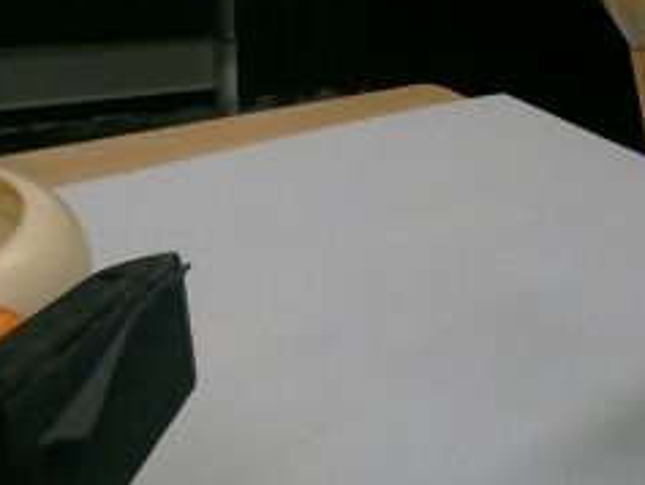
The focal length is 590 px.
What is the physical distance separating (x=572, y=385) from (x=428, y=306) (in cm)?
8.3

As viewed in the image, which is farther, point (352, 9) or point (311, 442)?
point (352, 9)

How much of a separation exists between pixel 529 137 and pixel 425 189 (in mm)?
160

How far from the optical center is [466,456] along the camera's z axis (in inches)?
9.00

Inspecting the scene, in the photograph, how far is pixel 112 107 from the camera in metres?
1.775

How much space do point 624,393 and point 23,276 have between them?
0.244m

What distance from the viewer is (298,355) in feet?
0.900

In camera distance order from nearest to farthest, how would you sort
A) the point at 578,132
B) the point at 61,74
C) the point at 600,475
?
1. the point at 600,475
2. the point at 578,132
3. the point at 61,74

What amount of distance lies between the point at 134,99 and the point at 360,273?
62.96 inches

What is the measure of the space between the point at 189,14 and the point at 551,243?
1.543 metres

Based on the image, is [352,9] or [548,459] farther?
[352,9]

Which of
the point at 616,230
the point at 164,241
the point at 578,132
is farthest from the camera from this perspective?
the point at 578,132

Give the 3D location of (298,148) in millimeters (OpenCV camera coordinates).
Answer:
(-17, -71, 458)

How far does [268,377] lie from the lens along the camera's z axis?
26.2cm

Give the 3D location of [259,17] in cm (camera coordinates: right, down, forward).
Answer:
(-17.4, -65.2, 177.1)

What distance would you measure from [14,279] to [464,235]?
267mm

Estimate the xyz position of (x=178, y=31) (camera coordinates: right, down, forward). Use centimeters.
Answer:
(-38.4, -57.4, 169.6)

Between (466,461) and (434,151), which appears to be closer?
(466,461)

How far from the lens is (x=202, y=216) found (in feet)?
1.213

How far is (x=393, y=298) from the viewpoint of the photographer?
1.025ft

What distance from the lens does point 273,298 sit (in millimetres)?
309

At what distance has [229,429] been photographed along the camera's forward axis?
239mm

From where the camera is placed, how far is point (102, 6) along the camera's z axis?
157.3cm
